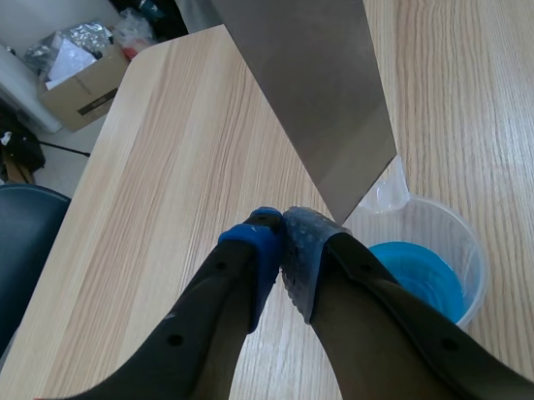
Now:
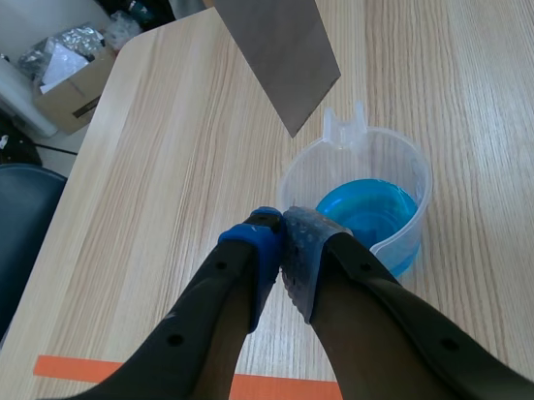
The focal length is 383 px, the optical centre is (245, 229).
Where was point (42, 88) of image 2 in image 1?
[47, 84]
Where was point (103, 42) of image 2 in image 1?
[111, 39]
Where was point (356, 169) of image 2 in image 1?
[392, 233]
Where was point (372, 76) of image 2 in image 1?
[404, 115]
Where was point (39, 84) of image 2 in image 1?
[45, 80]
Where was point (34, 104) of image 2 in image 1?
[39, 99]
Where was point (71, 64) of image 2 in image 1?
[78, 61]
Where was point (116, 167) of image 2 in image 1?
[123, 192]
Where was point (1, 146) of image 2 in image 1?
[4, 143]
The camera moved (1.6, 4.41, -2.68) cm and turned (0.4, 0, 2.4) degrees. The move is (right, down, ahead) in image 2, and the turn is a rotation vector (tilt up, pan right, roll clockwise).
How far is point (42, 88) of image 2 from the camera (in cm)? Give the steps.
Same point in image 1: (47, 84)
Lens distortion: small
Corrected for the turn = (47, 84) rotated by (-0.4, 0, -2.4) degrees = (42, 95)
Disparity in y = 95 - 88 = 7 px, too small to triangulate
Depth by eye ~ 191.5 cm
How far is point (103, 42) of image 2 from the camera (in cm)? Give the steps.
Same point in image 1: (111, 39)
Lens distortion: small
Corrected for the turn = (111, 39) rotated by (-0.4, 0, -2.4) degrees = (104, 48)
Disparity in y = 48 - 42 = 6 px, too small to triangulate
Depth by eye ~ 191.0 cm
